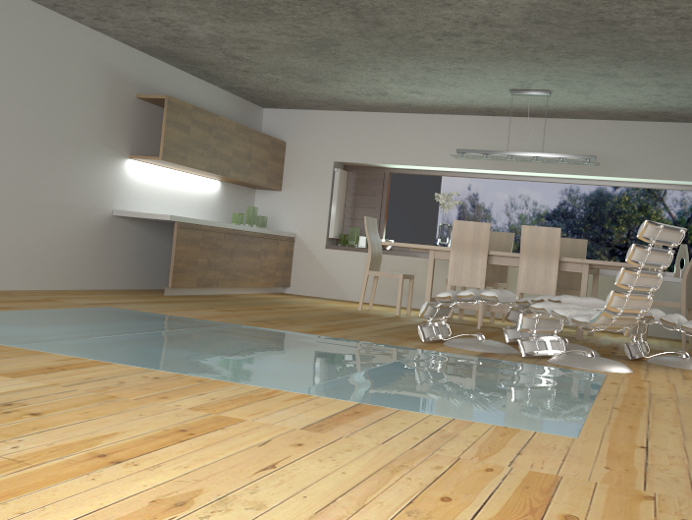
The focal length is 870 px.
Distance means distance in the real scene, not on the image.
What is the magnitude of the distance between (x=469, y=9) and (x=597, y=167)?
4500 mm

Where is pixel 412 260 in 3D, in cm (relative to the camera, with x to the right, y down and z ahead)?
(84, 1, 1099)

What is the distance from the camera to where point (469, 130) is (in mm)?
10798

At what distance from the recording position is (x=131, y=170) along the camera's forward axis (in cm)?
885

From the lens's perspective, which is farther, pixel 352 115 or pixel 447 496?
pixel 352 115

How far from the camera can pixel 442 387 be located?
4.10 metres

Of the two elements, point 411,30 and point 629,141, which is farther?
point 629,141

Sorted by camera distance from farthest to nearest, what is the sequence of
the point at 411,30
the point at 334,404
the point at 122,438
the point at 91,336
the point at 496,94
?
the point at 496,94 > the point at 411,30 > the point at 91,336 > the point at 334,404 > the point at 122,438

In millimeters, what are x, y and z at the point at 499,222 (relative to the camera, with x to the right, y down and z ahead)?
(1934, -474, 11089)

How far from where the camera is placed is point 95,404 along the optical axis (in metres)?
2.86

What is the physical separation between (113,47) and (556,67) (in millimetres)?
4194

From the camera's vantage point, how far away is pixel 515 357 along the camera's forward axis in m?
5.95

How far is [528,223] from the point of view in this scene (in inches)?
432

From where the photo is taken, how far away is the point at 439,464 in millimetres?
2524

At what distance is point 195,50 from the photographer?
854 centimetres

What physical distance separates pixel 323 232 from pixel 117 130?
3583 millimetres

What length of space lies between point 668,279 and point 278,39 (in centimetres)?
529

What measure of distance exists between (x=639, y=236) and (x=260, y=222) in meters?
6.03

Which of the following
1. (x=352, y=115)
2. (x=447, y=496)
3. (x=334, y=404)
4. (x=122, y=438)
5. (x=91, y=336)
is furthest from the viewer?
(x=352, y=115)

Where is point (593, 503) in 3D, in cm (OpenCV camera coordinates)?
(63, 62, 227)

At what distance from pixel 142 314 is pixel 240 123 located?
5.24 m

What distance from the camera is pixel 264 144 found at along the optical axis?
1095cm
